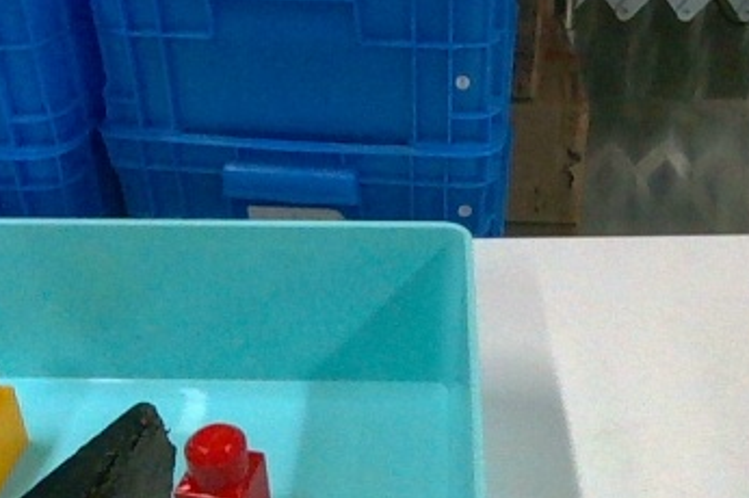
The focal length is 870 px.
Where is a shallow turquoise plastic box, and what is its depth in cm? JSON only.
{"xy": [323, 336], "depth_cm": 47.4}
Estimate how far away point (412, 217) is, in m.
0.69
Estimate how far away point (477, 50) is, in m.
0.63
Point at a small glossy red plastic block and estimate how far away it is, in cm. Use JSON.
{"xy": [221, 494], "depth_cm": 36.5}
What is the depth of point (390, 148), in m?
0.66
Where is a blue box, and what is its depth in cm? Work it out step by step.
Position in the image: (336, 35)
Edge pixels: (101, 37), (513, 1)
Size in pixels = √((513 − 101)² + (37 − 1)²) = 414 px
True size ≈ 30.6 cm
Distance = focal length × true size / size in pixels = 870 × 30.6 / 414 = 64.3 cm
